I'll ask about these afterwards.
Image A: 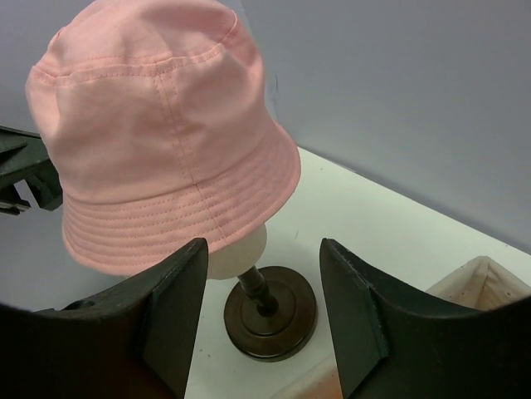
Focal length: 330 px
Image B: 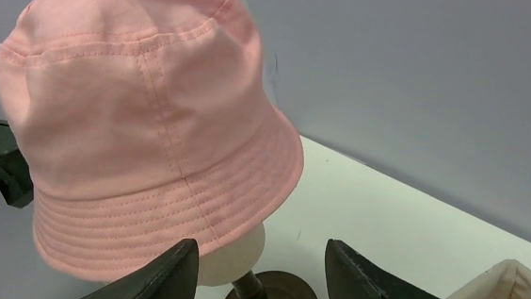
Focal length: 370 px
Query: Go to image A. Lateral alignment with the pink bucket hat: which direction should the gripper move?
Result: Left
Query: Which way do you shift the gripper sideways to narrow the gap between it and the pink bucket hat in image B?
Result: Left
